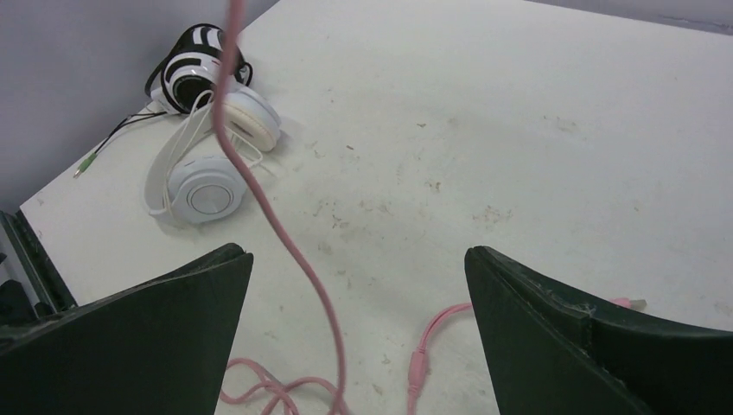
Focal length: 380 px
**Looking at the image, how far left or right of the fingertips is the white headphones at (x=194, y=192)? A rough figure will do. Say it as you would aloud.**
Eighteen centimetres left.

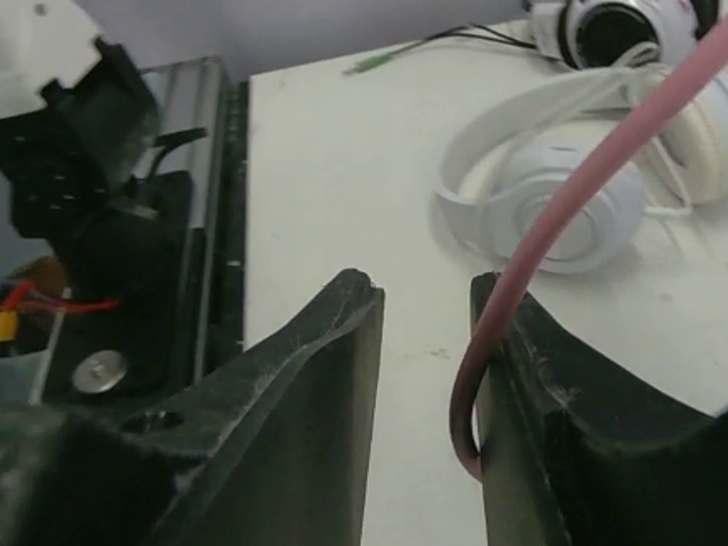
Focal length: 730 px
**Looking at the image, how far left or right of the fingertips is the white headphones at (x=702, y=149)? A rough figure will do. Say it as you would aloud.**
Sixteen centimetres right.

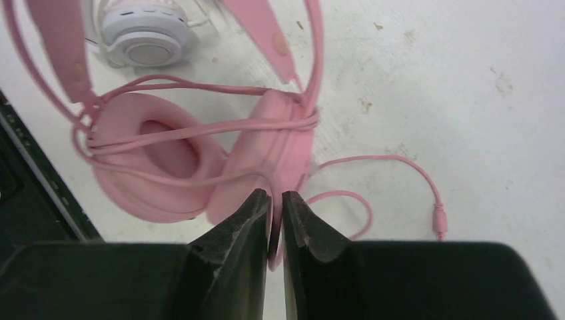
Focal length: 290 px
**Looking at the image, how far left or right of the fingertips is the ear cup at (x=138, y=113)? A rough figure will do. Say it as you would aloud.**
Ten centimetres left.

